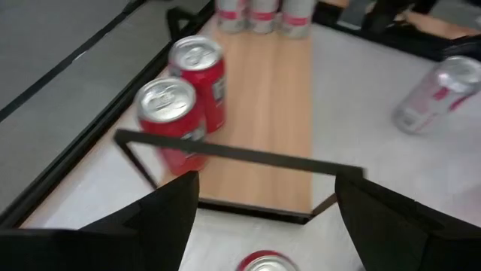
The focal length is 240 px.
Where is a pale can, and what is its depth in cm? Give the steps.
Location: (437, 92)
Edges: (424, 76), (451, 111)
Size in pixels = sqrt((451 - 424)^2 + (111 - 76)^2) = 44 px
Real size: about 6.5 cm
Depth = focal length * real size / size in pixels = 240 * 6.5 / 44 = 35.5 cm
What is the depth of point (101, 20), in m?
1.95
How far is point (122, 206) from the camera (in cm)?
33.8
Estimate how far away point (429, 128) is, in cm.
40.3
